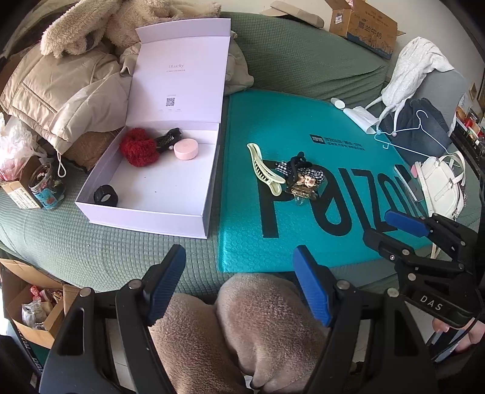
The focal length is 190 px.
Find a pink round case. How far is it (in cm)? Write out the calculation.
Pixel: (185, 148)
Endpoints: (173, 150), (199, 148)
Size in pixels = √((199 − 173)² + (150 − 148)²) = 26 px
True size ≈ 5.2 cm
Depth = focal length × true size ÷ size in pixels = 190 × 5.2 ÷ 26 = 38.0 cm
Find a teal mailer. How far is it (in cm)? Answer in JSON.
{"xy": [303, 121], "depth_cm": 51.7}
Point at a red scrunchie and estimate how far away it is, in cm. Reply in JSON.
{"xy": [138, 150], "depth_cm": 30.9}
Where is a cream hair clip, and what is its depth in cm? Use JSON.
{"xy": [263, 172], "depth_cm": 33.5}
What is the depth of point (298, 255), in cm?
10.3
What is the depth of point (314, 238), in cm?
28.1
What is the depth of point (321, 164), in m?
0.399
